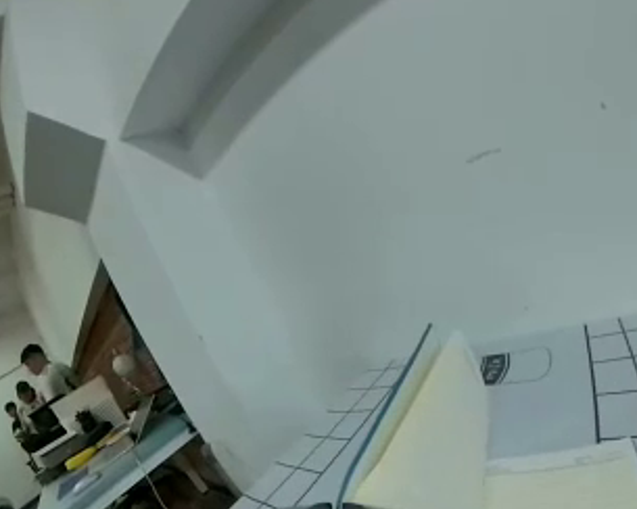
The spot at pixel 460,199 has a depth from the camera of 47 cm.
From the viewpoint of this photo, the spot at pixel 418,197 is 51 cm away.
The segment joining the spot at pixel 362,255 and the spot at pixel 460,199 has a length of 20 cm.
The depth of the spot at pixel 362,255 is 59 cm.
The estimated depth of the spot at pixel 558,399 from the camera is 26 cm.
The estimated depth of the spot at pixel 214,274 from the camera is 73 cm.
The estimated depth of the spot at pixel 214,251 from the camera is 76 cm.
